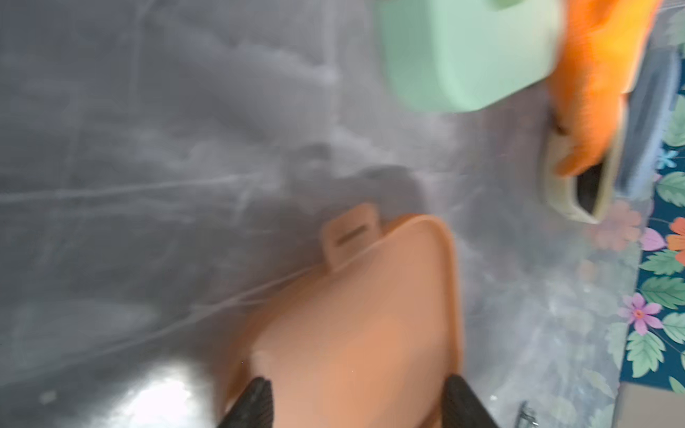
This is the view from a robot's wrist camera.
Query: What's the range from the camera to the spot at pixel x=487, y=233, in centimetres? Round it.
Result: 21 cm
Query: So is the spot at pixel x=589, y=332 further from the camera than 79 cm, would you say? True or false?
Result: false
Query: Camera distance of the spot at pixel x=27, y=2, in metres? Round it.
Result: 0.08 m
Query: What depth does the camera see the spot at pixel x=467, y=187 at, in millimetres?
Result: 186 mm
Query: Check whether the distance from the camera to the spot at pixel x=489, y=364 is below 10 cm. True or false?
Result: false
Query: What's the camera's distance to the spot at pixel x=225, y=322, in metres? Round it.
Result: 0.12 m
